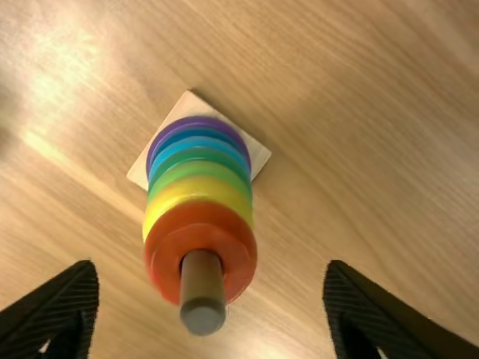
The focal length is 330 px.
what depth is the peg at
A rough figure will do.
=> 0.10 meters or so.
Wider than 0.03 meters? I mean the peg. Answer yes or no.
=> no
